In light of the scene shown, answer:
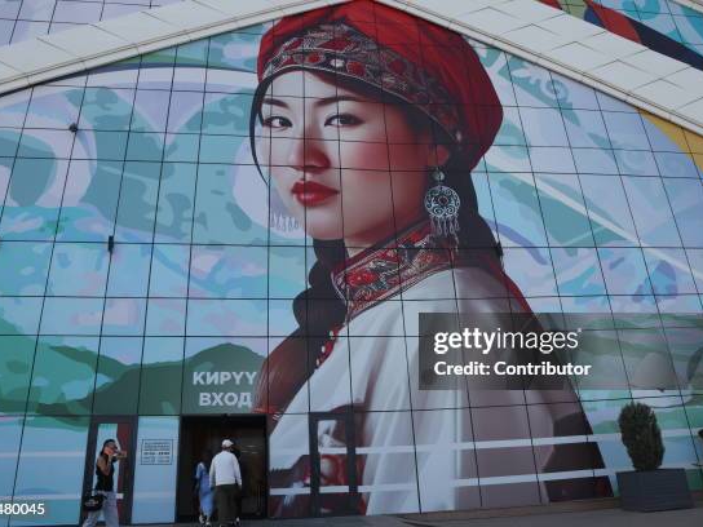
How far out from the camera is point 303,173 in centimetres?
1591

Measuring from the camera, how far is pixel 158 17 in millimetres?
17844

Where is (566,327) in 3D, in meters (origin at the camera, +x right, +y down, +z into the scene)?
(6.00, 1.78, 15.08)

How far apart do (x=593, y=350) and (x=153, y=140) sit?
1397 cm

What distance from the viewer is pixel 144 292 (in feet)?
45.9

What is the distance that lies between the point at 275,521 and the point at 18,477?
5785 mm

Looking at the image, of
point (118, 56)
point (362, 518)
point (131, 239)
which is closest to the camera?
point (362, 518)

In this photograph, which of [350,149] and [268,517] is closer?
[268,517]

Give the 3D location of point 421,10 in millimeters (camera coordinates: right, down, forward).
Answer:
(2550, -9150, 19534)

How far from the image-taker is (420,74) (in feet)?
59.3

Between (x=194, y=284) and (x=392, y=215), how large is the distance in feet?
19.4

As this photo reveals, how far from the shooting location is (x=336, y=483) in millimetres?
12717

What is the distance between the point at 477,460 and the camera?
13.2 metres

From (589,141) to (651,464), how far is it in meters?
10.4

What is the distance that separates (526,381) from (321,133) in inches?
368

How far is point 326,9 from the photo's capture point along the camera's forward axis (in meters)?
19.0

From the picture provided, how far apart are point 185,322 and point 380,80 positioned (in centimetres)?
992

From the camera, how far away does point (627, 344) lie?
15119 millimetres

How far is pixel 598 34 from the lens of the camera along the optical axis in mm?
19863

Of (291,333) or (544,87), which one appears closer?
(291,333)

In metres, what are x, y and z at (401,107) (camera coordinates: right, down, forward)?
(1.60, -5.01, 17.34)

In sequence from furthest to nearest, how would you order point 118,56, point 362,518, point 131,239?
point 118,56
point 131,239
point 362,518

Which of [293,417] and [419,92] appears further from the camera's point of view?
[419,92]
